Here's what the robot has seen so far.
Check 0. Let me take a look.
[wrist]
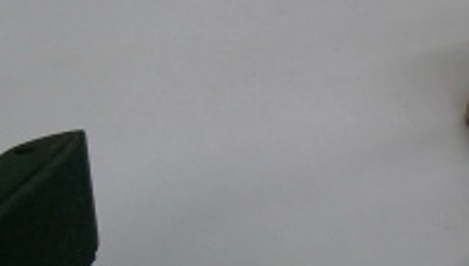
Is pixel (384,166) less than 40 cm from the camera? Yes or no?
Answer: yes
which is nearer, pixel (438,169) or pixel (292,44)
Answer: pixel (438,169)
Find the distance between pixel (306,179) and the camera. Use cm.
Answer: 20.7
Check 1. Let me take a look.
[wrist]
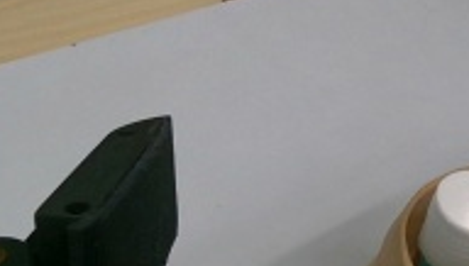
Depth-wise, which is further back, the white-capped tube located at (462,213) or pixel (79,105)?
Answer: pixel (79,105)
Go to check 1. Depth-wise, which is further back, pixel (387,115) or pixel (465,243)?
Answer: pixel (387,115)
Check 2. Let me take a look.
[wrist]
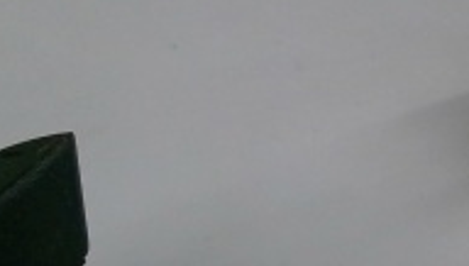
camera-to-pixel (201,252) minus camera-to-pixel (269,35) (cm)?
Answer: -8.8
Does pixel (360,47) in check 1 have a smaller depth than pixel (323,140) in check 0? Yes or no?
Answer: no
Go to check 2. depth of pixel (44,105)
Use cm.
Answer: 23.8
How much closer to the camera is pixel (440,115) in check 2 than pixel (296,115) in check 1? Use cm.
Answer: 5.9
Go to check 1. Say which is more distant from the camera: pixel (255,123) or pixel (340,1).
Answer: pixel (340,1)
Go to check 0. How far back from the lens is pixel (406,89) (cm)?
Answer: 24.8
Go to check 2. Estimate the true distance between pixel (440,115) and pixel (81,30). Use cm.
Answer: 18.4
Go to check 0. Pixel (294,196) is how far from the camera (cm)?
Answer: 20.1
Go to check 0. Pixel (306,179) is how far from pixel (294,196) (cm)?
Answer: 1.0
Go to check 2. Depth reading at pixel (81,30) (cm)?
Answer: 27.2
